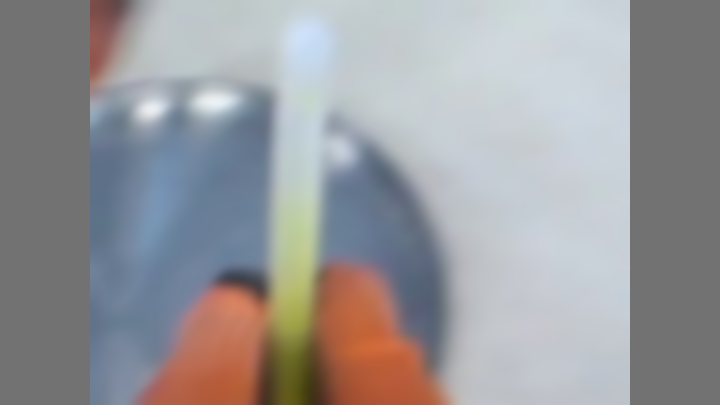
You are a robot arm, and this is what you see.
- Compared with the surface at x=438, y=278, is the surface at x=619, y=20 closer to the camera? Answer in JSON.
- {"estimate": false}
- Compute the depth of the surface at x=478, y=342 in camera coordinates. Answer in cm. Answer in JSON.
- {"estimate_cm": 38.8}
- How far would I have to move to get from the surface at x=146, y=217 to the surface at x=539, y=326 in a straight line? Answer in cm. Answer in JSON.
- {"estimate_cm": 17.3}
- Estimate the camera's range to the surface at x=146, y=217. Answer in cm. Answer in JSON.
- {"estimate_cm": 43.3}
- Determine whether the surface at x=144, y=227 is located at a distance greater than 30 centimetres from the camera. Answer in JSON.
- {"estimate": true}
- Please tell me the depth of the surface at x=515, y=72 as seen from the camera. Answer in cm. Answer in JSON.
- {"estimate_cm": 49.6}
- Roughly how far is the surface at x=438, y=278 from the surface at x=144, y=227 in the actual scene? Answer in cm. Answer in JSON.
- {"estimate_cm": 13.2}
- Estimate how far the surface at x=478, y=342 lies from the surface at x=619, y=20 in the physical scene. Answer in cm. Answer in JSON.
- {"estimate_cm": 21.7}
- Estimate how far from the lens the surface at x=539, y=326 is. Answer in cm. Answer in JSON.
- {"estimate_cm": 39.1}
